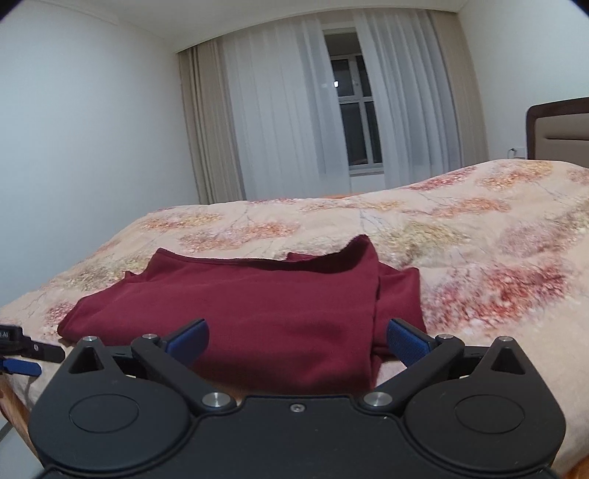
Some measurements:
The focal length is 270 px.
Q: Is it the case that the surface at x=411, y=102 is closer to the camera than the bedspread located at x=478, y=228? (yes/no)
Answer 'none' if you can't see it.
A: No
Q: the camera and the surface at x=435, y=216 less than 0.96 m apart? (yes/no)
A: Yes
